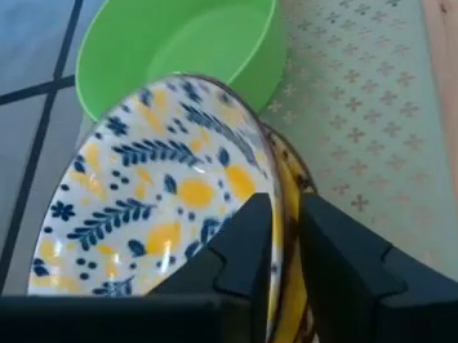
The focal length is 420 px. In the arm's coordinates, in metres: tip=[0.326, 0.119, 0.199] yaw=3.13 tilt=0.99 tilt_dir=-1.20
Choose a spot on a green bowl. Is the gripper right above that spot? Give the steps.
Green bowl: at (189, 19)
Going straight down, the gripper lands at: (427, 315)
Offset right in the picture ≈ -0.083 m
Offset up in the picture ≈ 0.162 m
Picture right, in the arm's axes = (cos(yaw), sin(yaw)) = (cos(3.13), sin(3.13)) = (-1.000, 0.012)
Picture up, in the arm's axes = (-sin(yaw), cos(yaw)) = (-0.012, -1.000)
Move = offset right × picture right + offset up × picture up = -0.083 × (-1.000, 0.012) + 0.162 × (-0.012, -1.000) = (0.081, -0.163) m
Goal = tip + move = (0.326, 0.119) + (0.081, -0.163) = (0.407, -0.044) m
Length of the move = √(0.081² + (-0.163)²) = 0.182 m
Lined up (within 0.02 m)? 0.182 ≥ 0.02, so no
